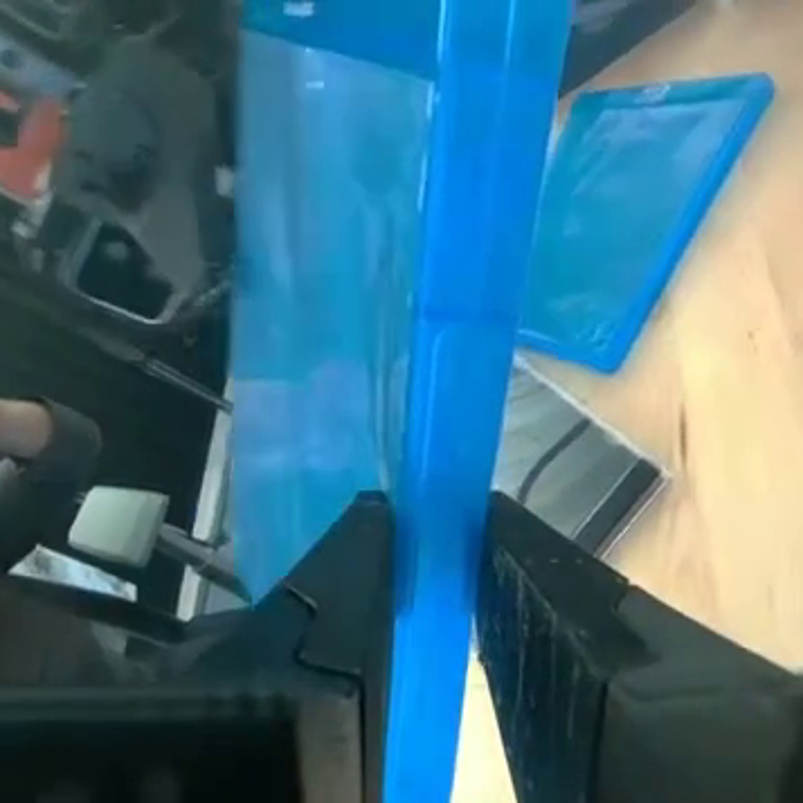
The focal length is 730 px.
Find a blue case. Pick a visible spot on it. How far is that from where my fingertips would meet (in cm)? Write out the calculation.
Where the fingertips would meet: pixel (449, 530), depth ≈ 10.9 cm
Blue case: pixel (655, 138), depth ≈ 39.5 cm
Forward = object depth - fingertip depth = 39.5 - 10.9 = 28.6 cm
Right of the fingertips ≈ 14.1 cm
Down from the fingertips ≈ -16.5 cm
Distance = √(forward² + right² + down²) = √(28.6² + 14.1² + (-16.5)²) = 35.9 cm
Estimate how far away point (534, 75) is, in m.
0.075
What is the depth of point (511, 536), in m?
0.087
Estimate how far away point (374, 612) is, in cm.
6.8
